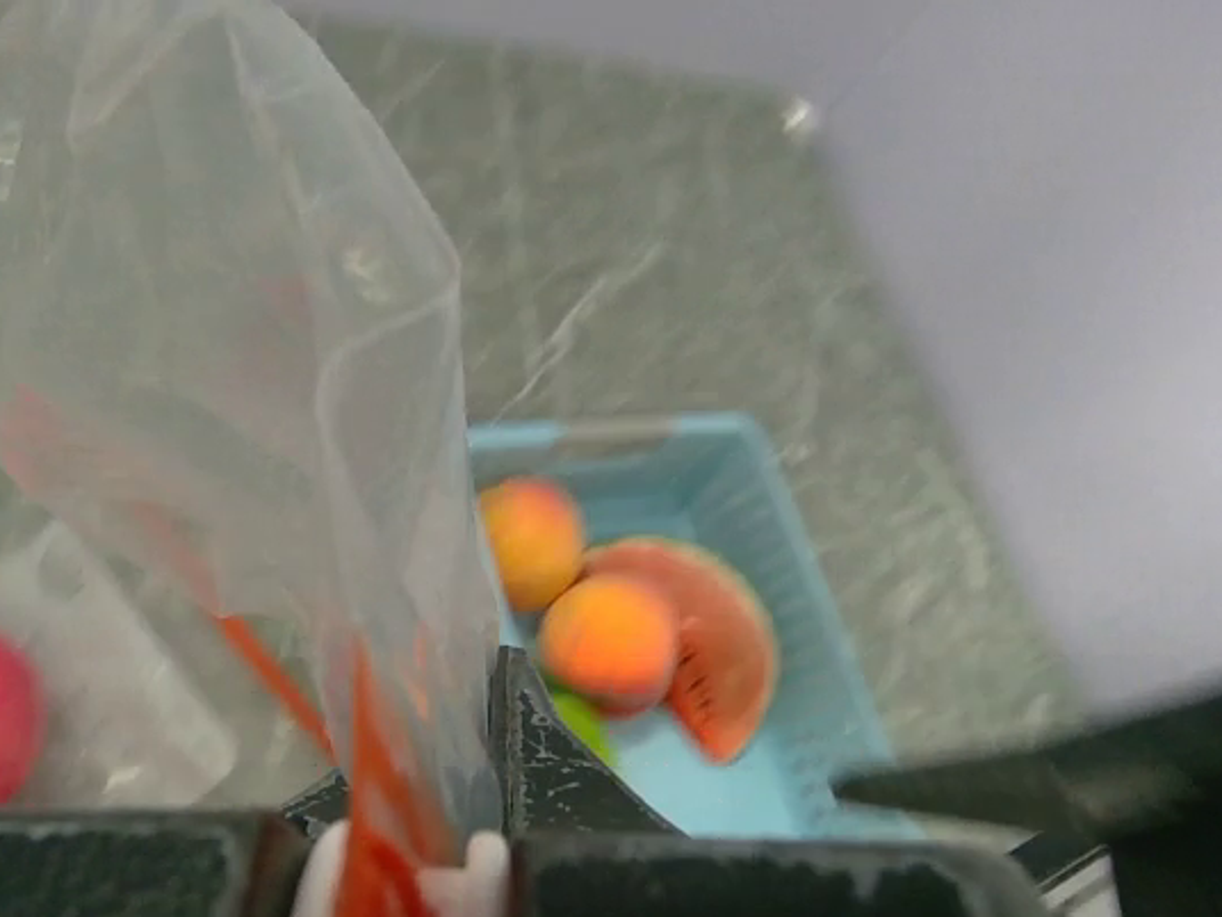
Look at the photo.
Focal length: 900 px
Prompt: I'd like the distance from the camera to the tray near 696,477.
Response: 57.1 centimetres.

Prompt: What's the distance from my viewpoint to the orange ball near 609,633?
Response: 45.5 centimetres.

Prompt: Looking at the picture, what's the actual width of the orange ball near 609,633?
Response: 7.1 centimetres.

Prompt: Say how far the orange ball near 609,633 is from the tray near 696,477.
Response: 16.0 centimetres.

